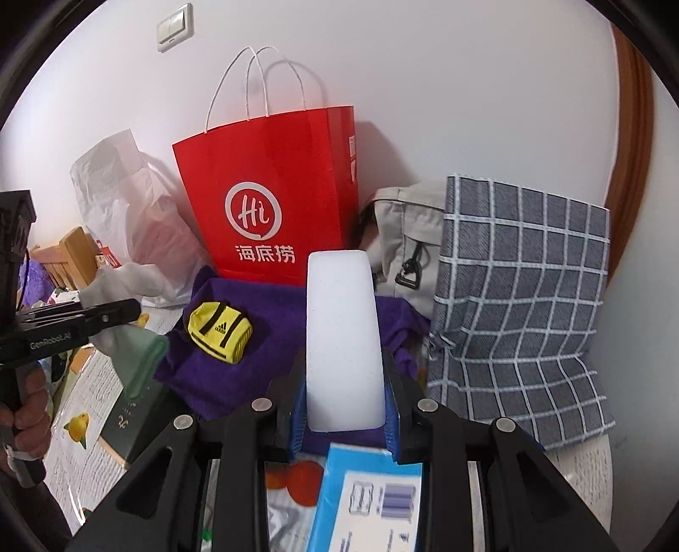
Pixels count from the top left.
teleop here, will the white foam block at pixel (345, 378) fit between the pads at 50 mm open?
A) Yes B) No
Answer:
A
